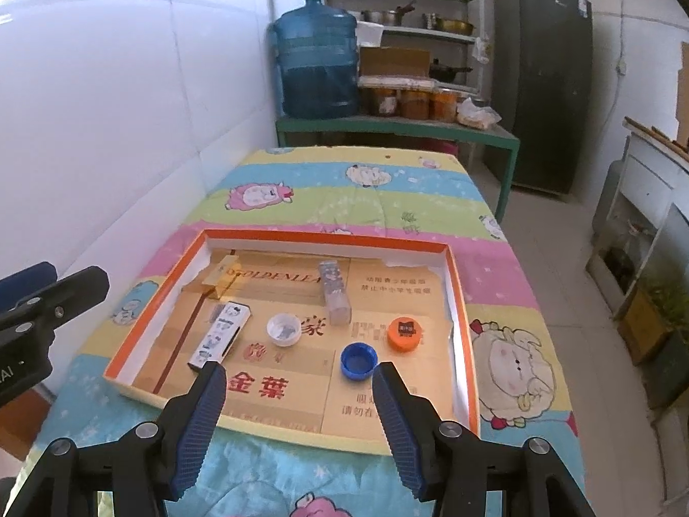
Looking at this image, is the Hello Kitty case at (219, 332) placed to the right or the left of the orange-rimmed shallow cardboard box at (453, 289)?
Answer:
left
Hey, the place where the white cap at (283, 328) is: how would the orange-rimmed shallow cardboard box at (453, 289) have to move to get there, in the camera's left/right, up/down and forward/back? Measure in centimeters. Roughly is fine.
Answer:
left by 17cm / down by 4cm / back by 1cm
Is the orange cap at (404, 333) on the right-hand or left-hand side of the Hello Kitty case at (219, 332) in this picture?
Answer:
right
